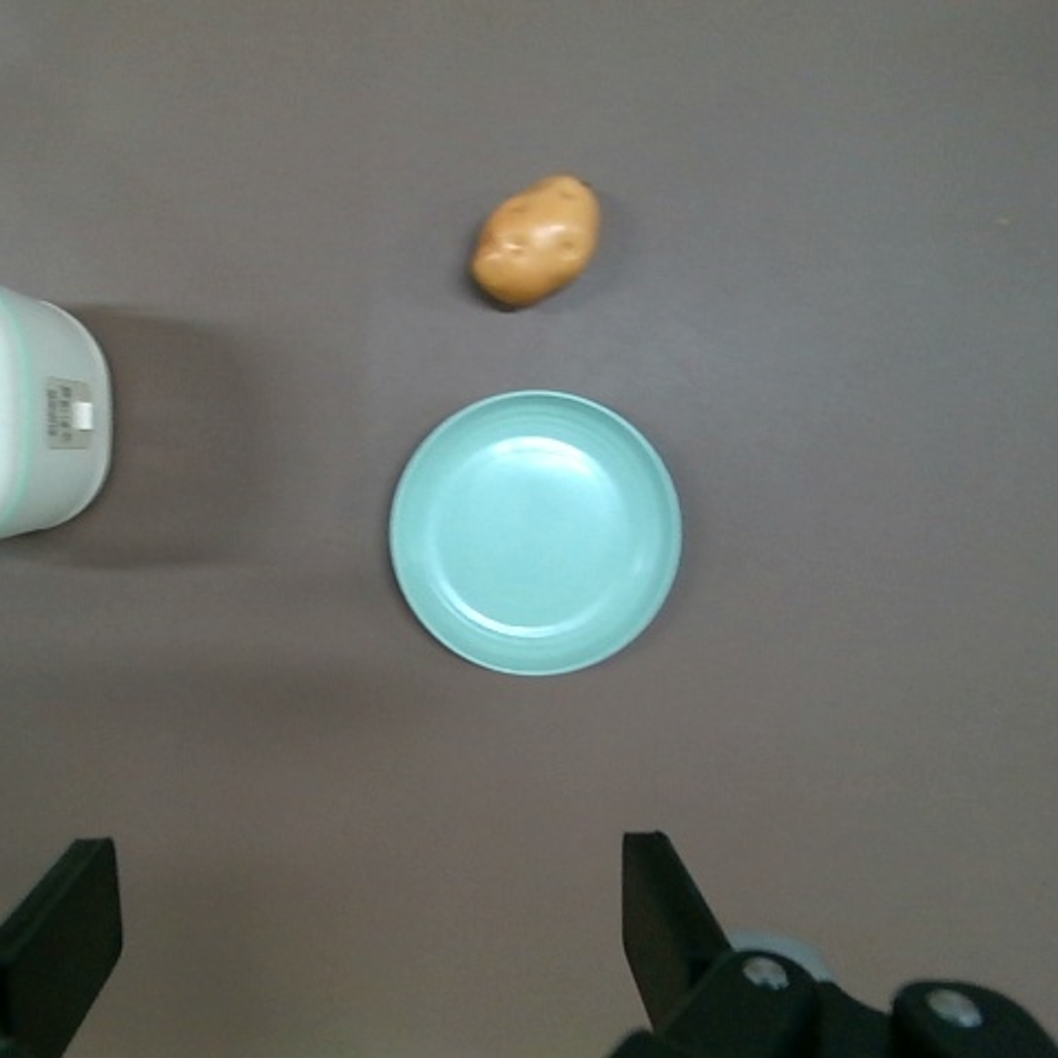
Before the grasp: does the potato fit within a 10 cm grip aperture? Return a boolean.
=> true
How long is the potato at its longest point? Answer in a sentence.
=> At its longest, the potato measures roughly 9.3 cm.
Would you mind estimating how wide the mint-green plate is? Answer in a sentence.
=> The width across the mint-green plate works out to 20.3 cm.
Tell me how far into the scene the potato sits, measured from the camera. Answer in a sentence.
=> The z-distance from the camera to the potato is 54.5 cm.
